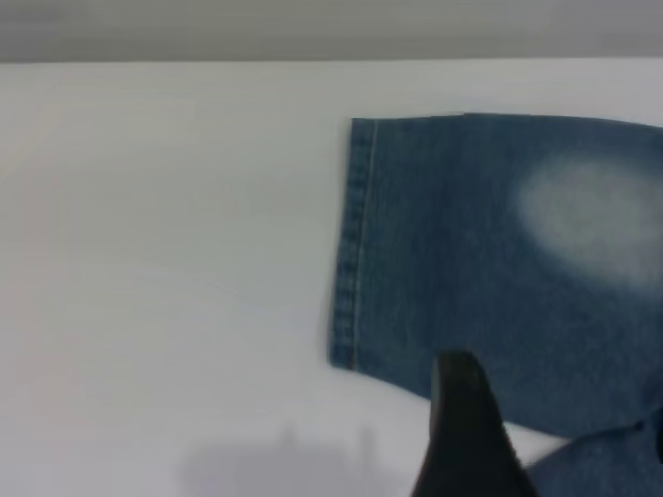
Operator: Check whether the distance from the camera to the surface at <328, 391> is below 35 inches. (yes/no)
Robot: Yes.
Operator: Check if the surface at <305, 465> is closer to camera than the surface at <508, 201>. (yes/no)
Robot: Yes.
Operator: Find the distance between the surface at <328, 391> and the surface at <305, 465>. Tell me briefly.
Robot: Somewhere around 1.8 inches.
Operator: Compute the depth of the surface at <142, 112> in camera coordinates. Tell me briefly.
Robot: About 18.9 inches from the camera.
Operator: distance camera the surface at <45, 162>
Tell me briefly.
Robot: 18.0 inches from the camera.
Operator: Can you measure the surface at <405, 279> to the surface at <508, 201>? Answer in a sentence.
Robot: I'd say 3.8 inches.
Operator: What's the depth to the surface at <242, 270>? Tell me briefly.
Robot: Somewhere near 17.2 inches.
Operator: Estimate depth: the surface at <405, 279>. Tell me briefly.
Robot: Close to 17.1 inches.
